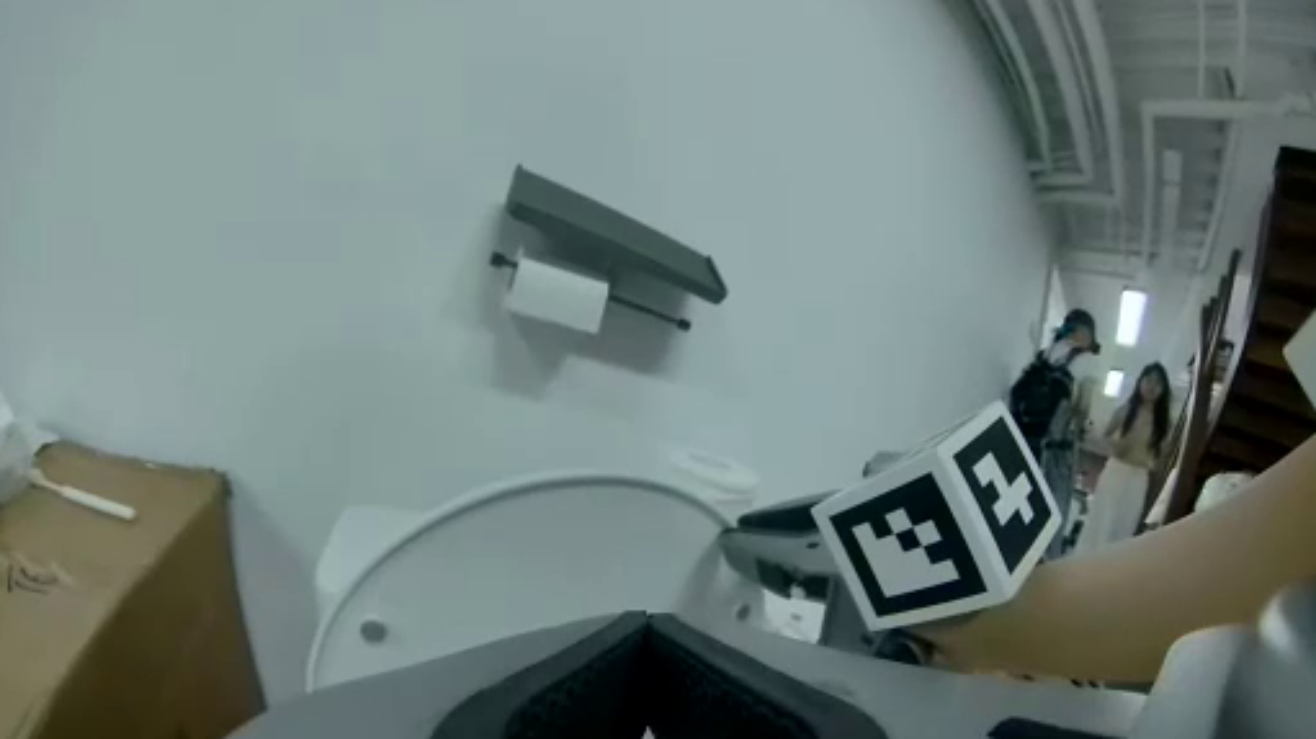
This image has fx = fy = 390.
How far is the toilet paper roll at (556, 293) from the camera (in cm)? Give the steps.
True span ~ 10.3 cm
Edges: (511, 282), (604, 306)
Span in pixels = sqrt((604 - 511)**2 + (306 - 282)**2) = 96 px
Distance = focal length * true span / span in pixels = 390 * 10.3 / 96 = 41.8 cm
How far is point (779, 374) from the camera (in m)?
0.67
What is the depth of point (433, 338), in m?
0.42
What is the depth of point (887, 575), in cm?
14.0
